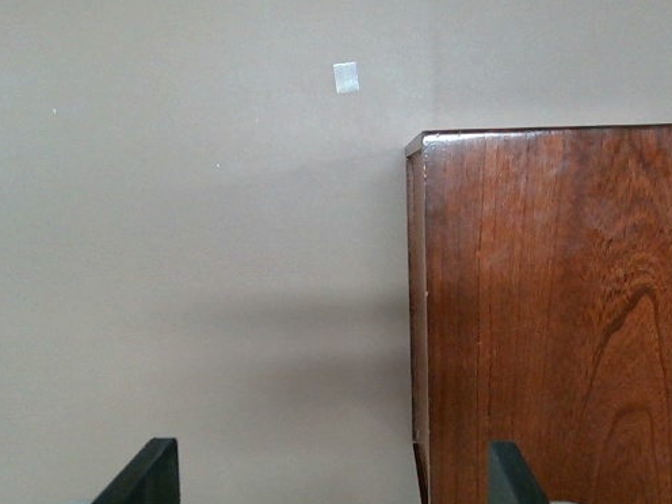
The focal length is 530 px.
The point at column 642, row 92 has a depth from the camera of 53.6 centimetres.
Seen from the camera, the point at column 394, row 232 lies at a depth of 57.2 centimetres.
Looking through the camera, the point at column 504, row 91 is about 54.5 centimetres away.
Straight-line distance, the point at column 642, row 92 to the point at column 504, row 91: 14.7 centimetres.
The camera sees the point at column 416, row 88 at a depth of 55.0 centimetres.
